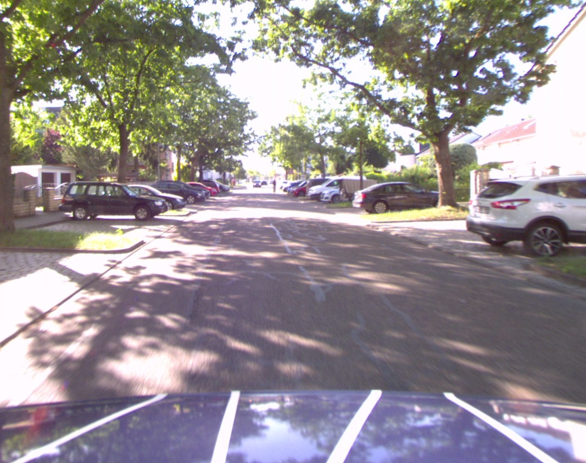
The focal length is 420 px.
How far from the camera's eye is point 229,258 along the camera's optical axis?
29.5ft

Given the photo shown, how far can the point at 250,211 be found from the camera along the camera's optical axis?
844 inches

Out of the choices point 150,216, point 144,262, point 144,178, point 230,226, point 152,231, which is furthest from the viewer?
point 144,178

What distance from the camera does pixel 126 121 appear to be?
16767 millimetres

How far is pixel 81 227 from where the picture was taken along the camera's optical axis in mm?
14205

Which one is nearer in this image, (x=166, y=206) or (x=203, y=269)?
(x=203, y=269)

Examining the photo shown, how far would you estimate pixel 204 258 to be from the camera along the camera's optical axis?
359 inches

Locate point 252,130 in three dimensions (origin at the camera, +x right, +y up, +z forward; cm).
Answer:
(-546, 1131, 4541)

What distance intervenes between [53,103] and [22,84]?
152 centimetres

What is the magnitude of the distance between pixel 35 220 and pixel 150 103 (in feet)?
22.6

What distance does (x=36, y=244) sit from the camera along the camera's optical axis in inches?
358

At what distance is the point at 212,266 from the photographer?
27.0ft

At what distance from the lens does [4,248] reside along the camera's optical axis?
8726 millimetres

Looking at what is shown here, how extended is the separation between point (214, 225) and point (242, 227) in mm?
1565

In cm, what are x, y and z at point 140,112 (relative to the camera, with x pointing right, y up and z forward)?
(-724, 534, 1753)

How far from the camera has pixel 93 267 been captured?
805cm

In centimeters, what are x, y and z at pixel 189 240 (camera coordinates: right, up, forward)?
(-324, -26, 1178)

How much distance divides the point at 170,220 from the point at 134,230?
3.24m

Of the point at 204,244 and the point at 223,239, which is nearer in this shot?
the point at 204,244

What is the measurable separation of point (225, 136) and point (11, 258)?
112 feet

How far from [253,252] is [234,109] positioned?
29.6m

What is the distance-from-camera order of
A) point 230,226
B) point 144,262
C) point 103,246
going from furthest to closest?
point 230,226
point 103,246
point 144,262

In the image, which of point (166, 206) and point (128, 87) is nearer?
point (128, 87)
